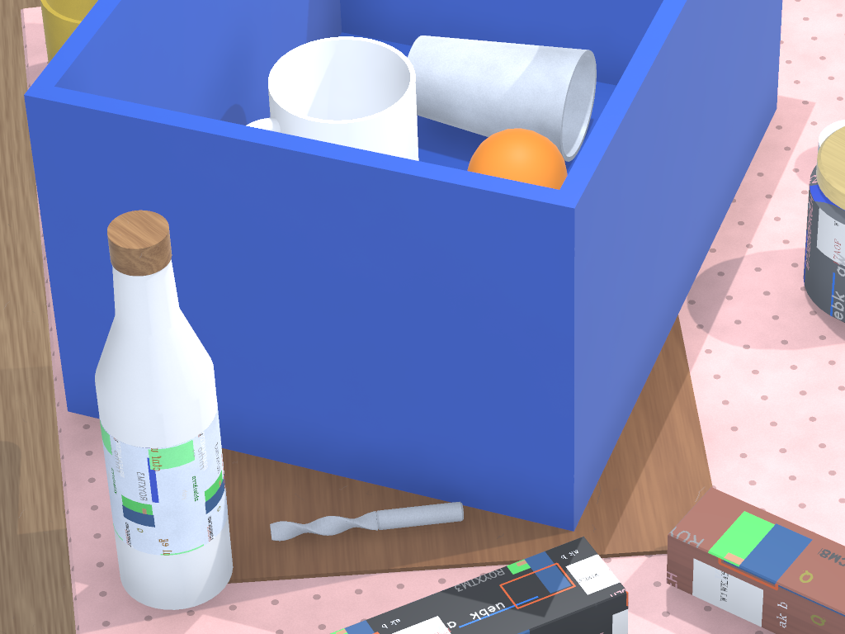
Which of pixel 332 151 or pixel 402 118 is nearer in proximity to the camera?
pixel 332 151

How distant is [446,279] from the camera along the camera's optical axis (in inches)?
62.89

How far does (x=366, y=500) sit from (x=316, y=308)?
12.2 cm

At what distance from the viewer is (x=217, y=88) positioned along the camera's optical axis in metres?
1.847

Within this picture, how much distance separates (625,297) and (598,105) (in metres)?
0.312

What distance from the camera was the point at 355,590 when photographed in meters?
1.654

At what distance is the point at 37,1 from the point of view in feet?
10.311

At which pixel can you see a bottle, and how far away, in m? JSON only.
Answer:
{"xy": [160, 429], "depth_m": 1.562}

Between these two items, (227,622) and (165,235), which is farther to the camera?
(227,622)

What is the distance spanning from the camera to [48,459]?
2.625 meters

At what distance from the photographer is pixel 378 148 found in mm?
1819

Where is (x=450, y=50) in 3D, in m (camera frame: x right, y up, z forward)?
(0.017, 0.162, 1.911)

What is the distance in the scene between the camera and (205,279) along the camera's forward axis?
1660 millimetres

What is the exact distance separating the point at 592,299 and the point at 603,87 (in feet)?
1.291

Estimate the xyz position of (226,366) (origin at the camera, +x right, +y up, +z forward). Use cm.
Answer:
(-10.6, -2.7, 169.6)

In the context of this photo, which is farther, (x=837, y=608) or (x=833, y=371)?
(x=833, y=371)

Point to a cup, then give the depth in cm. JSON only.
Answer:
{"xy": [506, 87], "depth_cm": 189.0}

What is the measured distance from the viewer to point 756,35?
6.095 ft

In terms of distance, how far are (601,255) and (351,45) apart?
318mm
